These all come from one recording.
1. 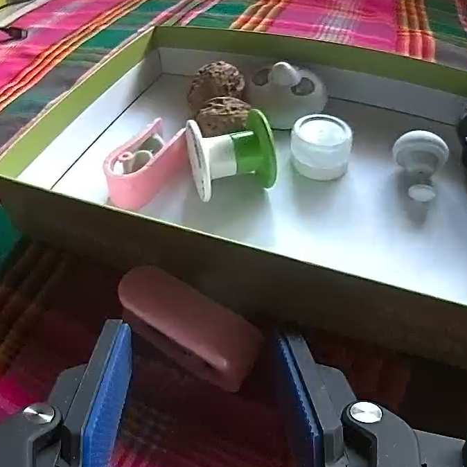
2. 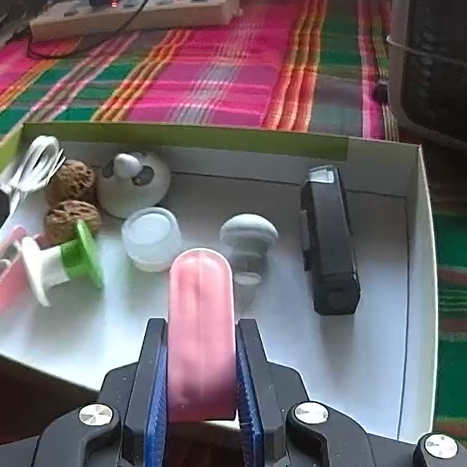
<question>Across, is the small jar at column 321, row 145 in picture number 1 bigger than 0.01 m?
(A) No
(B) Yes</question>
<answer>(B) Yes</answer>
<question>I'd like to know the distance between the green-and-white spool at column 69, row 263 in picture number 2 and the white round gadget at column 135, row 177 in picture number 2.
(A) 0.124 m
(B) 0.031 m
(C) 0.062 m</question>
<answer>(C) 0.062 m</answer>
